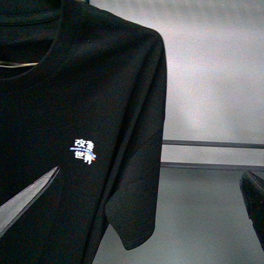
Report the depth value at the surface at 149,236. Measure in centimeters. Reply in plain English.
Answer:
From the viewpoint of this photo, the surface at 149,236 is 35.5cm away.
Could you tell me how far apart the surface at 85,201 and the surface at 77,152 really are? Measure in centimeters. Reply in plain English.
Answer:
The distance separating the surface at 85,201 and the surface at 77,152 is roughly 8.6cm.
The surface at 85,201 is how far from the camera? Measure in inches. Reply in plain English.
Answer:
From where the picture was taken, the surface at 85,201 is about 14.0in away.
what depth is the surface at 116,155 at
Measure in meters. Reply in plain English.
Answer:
The surface at 116,155 has a depth from the camera of 0.331m.
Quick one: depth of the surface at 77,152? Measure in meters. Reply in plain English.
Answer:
The z-distance from the camera to the surface at 77,152 is 0.330m.
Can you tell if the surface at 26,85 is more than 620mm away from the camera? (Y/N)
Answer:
N.
